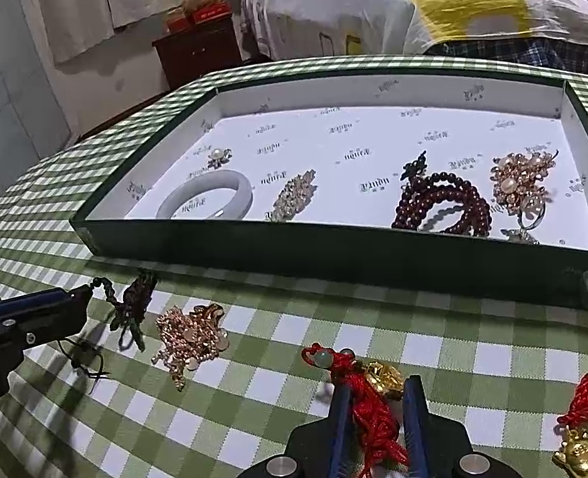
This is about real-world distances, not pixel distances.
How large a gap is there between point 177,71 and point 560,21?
1981mm

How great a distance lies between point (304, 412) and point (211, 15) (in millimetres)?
2285

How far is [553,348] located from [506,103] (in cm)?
22.4

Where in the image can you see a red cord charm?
(373, 419)

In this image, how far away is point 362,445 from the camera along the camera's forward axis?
0.348 feet

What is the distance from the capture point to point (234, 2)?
2.07 meters

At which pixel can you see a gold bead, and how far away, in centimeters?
[383, 378], 12.3 centimeters

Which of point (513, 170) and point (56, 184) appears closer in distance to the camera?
point (513, 170)

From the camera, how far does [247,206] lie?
241mm

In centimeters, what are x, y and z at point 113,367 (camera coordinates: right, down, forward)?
(-9.8, 6.2, 17.9)

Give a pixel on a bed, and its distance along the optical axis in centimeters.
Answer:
(467, 9), 47.9 centimeters

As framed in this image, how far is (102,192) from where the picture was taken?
26.9cm

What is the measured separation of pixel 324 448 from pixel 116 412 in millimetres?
127

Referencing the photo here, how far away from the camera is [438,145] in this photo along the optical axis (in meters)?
0.25

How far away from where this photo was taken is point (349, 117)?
309mm

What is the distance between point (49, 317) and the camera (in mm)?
164

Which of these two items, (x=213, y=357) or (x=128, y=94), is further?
(x=128, y=94)

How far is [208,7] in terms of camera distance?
1901 millimetres

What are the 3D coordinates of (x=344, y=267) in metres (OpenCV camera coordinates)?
(0.022, 0.013, 0.169)

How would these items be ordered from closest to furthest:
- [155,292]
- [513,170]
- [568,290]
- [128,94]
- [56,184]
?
[568,290]
[513,170]
[155,292]
[56,184]
[128,94]
